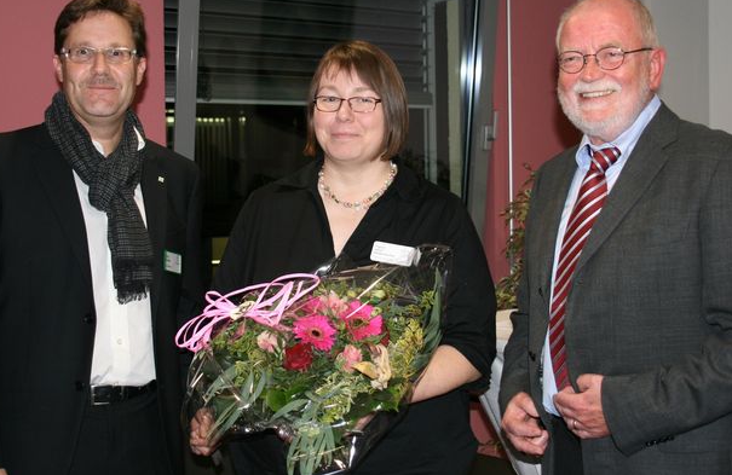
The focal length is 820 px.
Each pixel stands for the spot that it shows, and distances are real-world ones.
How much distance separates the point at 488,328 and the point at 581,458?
1.38 ft

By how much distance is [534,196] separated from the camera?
2.56 m

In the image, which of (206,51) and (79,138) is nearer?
(79,138)

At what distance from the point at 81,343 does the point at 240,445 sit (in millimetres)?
543

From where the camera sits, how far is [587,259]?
6.85 feet

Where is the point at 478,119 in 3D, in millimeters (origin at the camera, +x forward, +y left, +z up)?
(4985, -683, 719)

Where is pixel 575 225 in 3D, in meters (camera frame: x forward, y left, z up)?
(2.24, -0.57, 0.03)

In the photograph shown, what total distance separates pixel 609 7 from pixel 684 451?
117 cm

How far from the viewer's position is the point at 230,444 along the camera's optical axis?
2305 millimetres

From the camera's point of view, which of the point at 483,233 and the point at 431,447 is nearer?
the point at 431,447

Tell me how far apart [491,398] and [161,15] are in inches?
93.3

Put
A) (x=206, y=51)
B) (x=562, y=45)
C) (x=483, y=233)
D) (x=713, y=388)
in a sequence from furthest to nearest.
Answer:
(x=483, y=233) → (x=206, y=51) → (x=562, y=45) → (x=713, y=388)

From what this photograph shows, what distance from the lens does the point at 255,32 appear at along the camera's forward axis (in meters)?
4.43

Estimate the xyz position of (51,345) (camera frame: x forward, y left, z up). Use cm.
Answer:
(234, 89, -31)

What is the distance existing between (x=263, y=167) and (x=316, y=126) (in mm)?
2279

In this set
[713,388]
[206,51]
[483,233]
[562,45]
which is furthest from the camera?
[483,233]

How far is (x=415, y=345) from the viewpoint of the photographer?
1872mm

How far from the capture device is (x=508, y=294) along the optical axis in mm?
4547

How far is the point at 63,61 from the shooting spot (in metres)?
2.53

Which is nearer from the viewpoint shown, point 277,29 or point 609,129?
point 609,129

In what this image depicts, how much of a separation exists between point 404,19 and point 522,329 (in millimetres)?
2834

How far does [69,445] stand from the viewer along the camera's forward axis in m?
2.34

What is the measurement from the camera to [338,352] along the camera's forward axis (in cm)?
175
